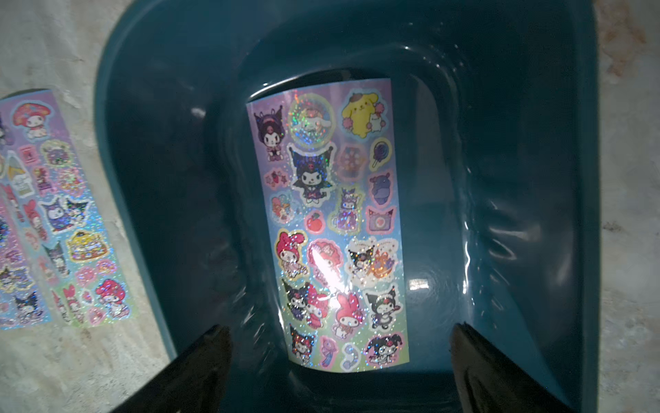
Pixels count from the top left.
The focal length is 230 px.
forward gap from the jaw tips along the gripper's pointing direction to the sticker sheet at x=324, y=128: 2.7 in.
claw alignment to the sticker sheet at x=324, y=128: Left: 0.3 in, then up: 2.6 in.
